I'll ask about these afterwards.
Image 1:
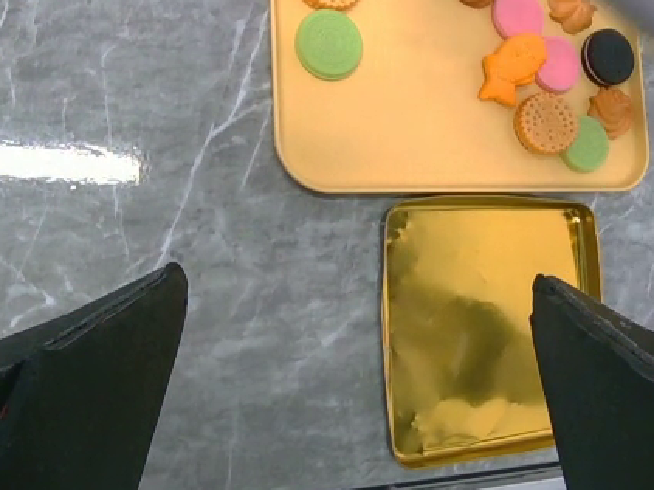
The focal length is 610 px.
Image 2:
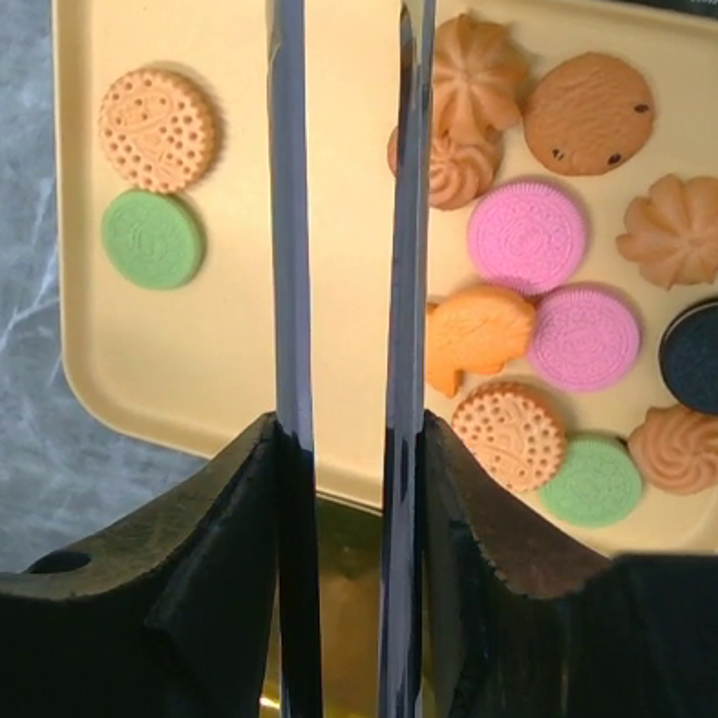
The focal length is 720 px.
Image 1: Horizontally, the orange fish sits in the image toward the right.
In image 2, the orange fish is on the right.
